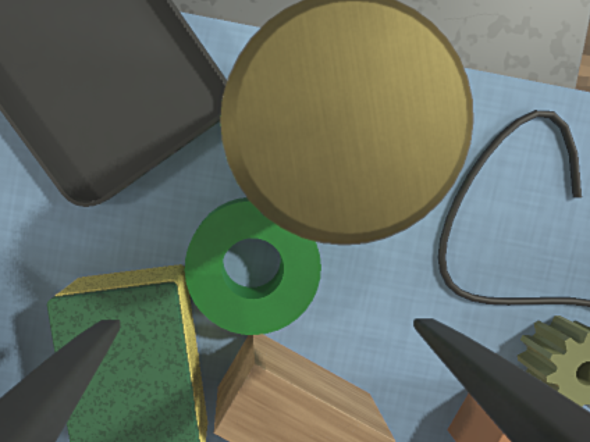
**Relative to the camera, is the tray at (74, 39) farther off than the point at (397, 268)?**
no

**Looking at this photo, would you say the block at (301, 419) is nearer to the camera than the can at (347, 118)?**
no

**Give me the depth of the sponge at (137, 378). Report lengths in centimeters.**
roughly 19.5 cm

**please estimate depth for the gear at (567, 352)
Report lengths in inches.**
roughly 9.4 in

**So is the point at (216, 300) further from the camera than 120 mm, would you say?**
yes

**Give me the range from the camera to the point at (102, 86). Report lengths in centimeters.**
roughly 20.1 cm

